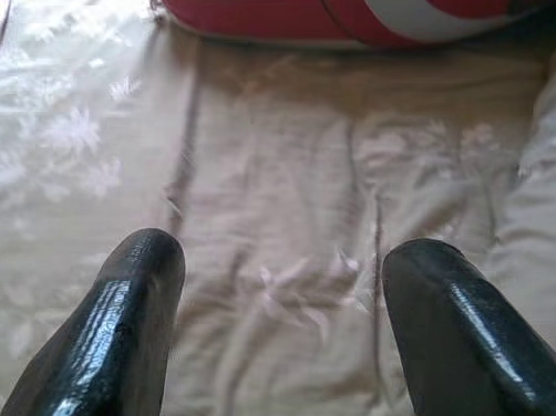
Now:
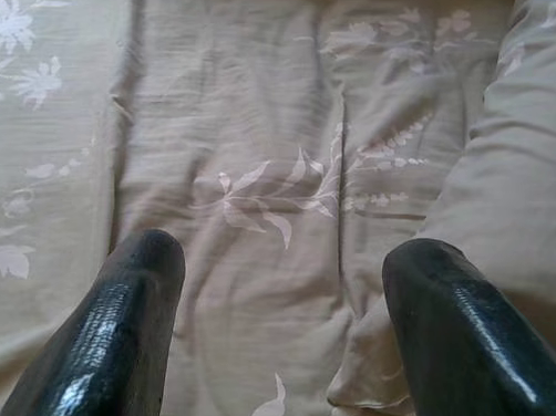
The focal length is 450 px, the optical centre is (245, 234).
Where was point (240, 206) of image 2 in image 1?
[280, 300]
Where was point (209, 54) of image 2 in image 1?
[253, 159]
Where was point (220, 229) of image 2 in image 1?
[261, 321]
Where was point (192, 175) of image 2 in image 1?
[235, 268]
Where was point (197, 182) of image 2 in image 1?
[240, 275]
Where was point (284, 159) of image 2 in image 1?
[321, 257]
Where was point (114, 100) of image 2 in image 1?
[167, 197]
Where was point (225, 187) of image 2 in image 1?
[266, 281]
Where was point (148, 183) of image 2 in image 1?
[195, 274]
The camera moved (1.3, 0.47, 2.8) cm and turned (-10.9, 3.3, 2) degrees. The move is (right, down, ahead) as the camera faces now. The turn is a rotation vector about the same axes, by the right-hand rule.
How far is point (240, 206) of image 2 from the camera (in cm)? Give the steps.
Match in image 1: (280, 300)
Lens distortion: small
Without the rotation = (280, 300) rotated by (10.9, -3.3, -2) degrees = (254, 213)
Disparity in x = 254 - 240 = 14 px
Pixels from centre = 254 - 245 = 9 px
Depth = (focal length · move right - pixels from centre · move ahead) / disparity = (450 · 1.3 - 9 · 2.8) / 14 = (585 - 25.2) / 14 = 559.8 / 14 = 40.0 cm
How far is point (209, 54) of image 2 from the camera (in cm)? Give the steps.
Match in image 1: (253, 159)
Lens distortion: small
Without the rotation = (253, 159) rotated by (10.9, -3.3, -2) degrees = (222, 67)
Disparity in x = 222 - 209 = 13 px
Pixels from centre = 222 - 245 = -23 px
Depth = (focal length · move right - pixels from centre · move ahead) / disparity = (450 · 1.3 - (-23) · 2.8) / 13 = (585 - (-64.4)) / 13 = 649.4 / 13 = 50.0 cm
